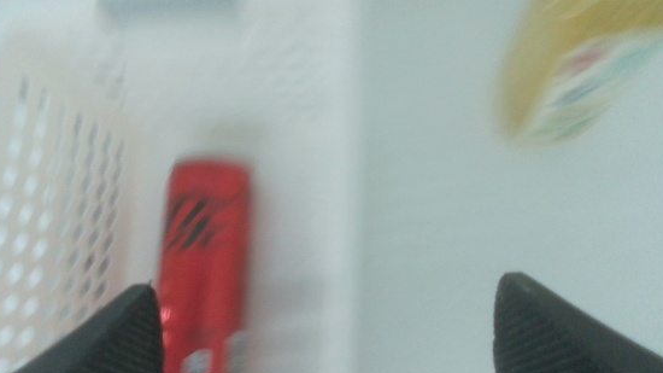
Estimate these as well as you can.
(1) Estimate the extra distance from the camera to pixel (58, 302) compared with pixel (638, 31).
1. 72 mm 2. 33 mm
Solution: 1. 72 mm
